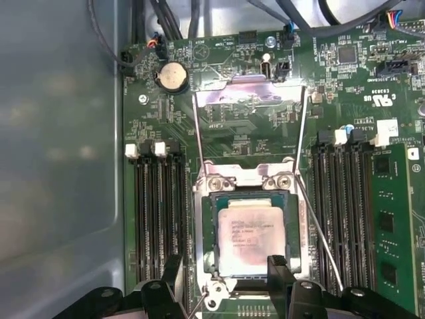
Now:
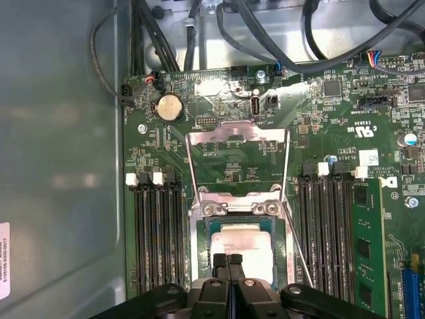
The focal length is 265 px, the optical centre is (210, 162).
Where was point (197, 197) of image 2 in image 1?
[203, 170]
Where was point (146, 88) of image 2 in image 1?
[148, 57]
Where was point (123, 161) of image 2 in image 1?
[122, 134]
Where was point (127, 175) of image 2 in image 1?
[127, 146]
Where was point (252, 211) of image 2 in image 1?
[263, 186]
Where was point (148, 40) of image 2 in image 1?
[150, 9]
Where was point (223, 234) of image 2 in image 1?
[231, 210]
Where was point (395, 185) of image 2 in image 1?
[416, 157]
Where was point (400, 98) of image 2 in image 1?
[421, 64]
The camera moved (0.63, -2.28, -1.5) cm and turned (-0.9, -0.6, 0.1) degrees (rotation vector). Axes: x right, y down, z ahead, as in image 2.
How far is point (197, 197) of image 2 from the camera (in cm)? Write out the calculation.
Match in image 1: (203, 170)
Lens distortion: small
Corrected for the turn = (203, 170) rotated by (0.9, 0.6, -0.1) degrees = (206, 166)
Shift in y = 166 - 197 = -31 px
Pixels from centre = 166 - 162 = 4 px
Depth = (focal length · move down - pixels from centre · move ahead) / shift = (265 · (-2.28) - 4 · (-1.5)) / (-31) = (-604.2 - (-6)) / (-31) = -598.2 / (-31) = 19.3 cm
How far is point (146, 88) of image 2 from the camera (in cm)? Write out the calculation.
Match in image 1: (148, 57)
Lens distortion: small
Corrected for the turn = (148, 57) rotated by (0.9, 0.6, -0.1) degrees = (150, 53)
Shift in y = 53 - 88 = -35 px
Pixels from centre = 53 - 162 = -109 px
Depth = (focal length · move down - pixels from centre · move ahead) / shift = (265 · (-2.28) - (-109) · (-1.5)) / (-35) = (-604.2 - 163.5) / (-35) = -767.7 / (-35) = 21.9 cm
